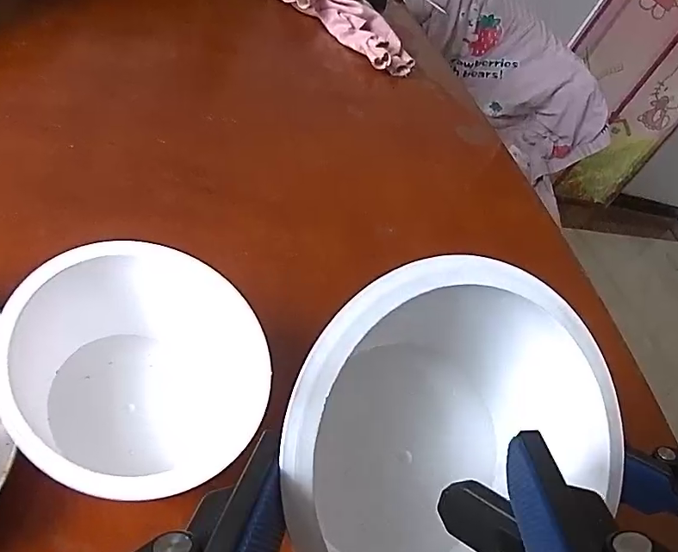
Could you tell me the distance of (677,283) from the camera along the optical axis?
2238 millimetres

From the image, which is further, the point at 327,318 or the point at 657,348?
the point at 657,348

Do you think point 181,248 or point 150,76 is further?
point 150,76

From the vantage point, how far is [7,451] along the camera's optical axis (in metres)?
0.182

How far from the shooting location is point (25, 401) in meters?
0.171

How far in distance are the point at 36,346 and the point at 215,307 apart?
77 mm

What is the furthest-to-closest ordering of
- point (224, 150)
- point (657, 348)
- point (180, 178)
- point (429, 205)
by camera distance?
point (657, 348), point (429, 205), point (224, 150), point (180, 178)

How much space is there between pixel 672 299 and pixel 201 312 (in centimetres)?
247.3

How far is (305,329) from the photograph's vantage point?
0.289m

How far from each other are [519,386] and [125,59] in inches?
15.78

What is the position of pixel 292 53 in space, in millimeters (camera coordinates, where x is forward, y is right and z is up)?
(500, -51, 224)

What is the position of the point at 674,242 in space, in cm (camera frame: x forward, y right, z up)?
(252.8, 185.8, 21.0)

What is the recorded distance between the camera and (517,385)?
0.164m

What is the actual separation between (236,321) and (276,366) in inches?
2.55

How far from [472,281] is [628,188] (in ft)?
8.508

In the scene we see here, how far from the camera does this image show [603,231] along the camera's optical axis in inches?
87.24

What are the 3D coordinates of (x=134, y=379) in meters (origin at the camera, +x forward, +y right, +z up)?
(0.225, -0.094, -0.045)

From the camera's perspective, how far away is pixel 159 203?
310 mm

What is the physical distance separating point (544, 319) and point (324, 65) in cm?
42.9

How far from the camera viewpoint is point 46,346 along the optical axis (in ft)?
0.637

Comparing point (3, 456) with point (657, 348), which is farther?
point (657, 348)

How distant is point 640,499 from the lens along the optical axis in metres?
0.141

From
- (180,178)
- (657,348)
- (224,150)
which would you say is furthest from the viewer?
(657,348)
